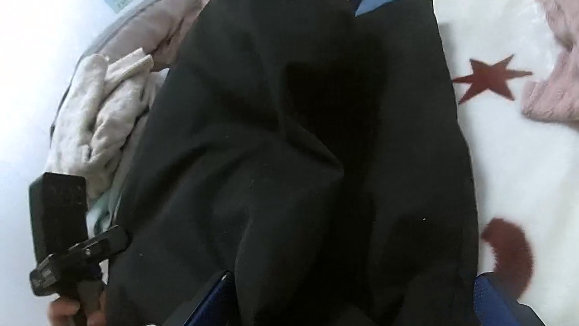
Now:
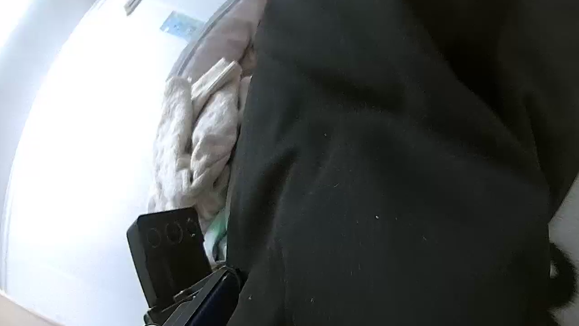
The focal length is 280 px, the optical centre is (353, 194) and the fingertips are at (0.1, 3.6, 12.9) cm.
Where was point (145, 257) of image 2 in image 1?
[42, 212]
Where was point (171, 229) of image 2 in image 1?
[65, 192]
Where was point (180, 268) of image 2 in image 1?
[66, 229]
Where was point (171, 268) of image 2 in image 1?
[60, 227]
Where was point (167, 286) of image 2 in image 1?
[55, 244]
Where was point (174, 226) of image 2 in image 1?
[68, 190]
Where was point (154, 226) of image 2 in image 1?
[53, 185]
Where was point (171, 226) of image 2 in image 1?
[66, 189]
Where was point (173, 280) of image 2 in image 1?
[60, 240]
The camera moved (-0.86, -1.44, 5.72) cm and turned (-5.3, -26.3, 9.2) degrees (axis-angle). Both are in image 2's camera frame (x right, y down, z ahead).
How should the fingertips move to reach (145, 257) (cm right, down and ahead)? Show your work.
In image 1: (42, 212)
Lens distortion: too large to triangulate
Estimated depth ≈ 20.6 cm
Right of the camera ≈ -19.8 cm
Down from the camera ≈ 5.9 cm
Offset = (right, down, depth) - fingertips = (-19.8, 5.9, 20.6) - (0.1, 3.6, 12.9) = (-19.9, 2.3, 7.7) cm
Is that point where the fingertips would close? no
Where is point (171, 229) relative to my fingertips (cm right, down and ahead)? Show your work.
In image 1: (65, 192)
Lens distortion: too large to triangulate
Estimated depth ≈ 24.8 cm
Right of the camera ≈ -19.2 cm
Down from the camera ≈ 3.6 cm
Offset = (right, down, depth) - fingertips = (-19.2, 3.6, 24.8) - (0.1, 3.6, 12.9) = (-19.3, 0.0, 11.9) cm
Is that point where the fingertips would close? no
